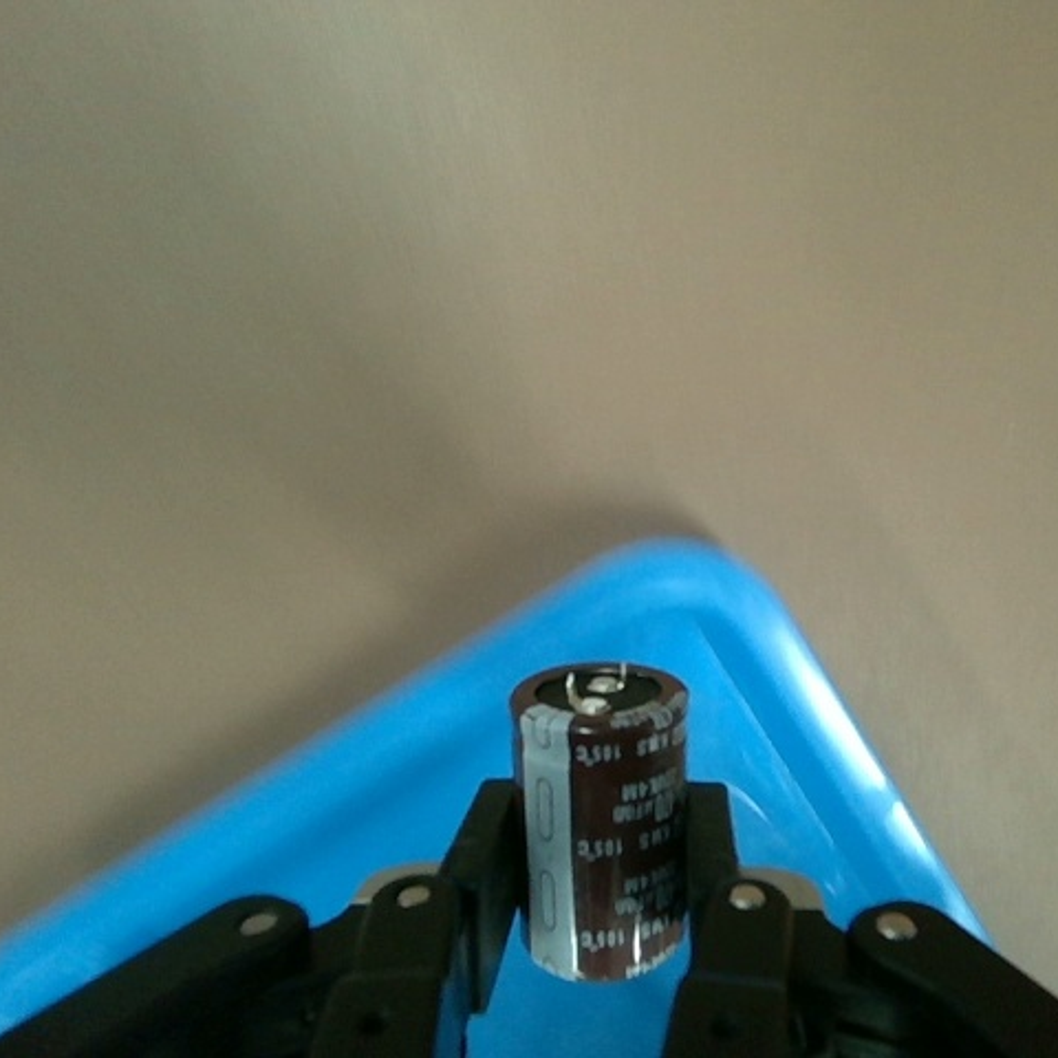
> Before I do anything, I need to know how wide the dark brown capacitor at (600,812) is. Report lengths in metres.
I'd estimate 0.026 metres.
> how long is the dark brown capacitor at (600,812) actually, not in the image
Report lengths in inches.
around 2.1 inches
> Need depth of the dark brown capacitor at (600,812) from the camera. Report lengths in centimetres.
13.3 centimetres, roughly.
